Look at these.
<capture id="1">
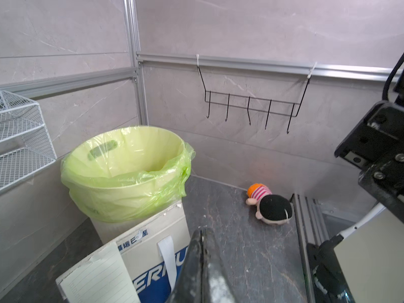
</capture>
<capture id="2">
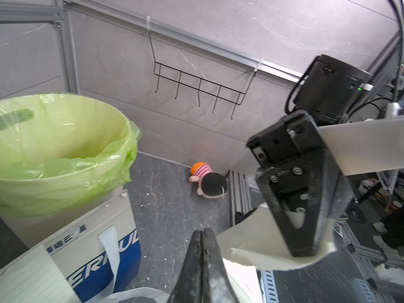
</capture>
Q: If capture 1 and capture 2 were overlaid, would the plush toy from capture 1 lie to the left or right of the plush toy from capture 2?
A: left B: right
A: B
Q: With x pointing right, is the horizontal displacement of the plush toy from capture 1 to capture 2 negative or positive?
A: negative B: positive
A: A
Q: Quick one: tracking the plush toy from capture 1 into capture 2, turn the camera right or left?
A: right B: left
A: B
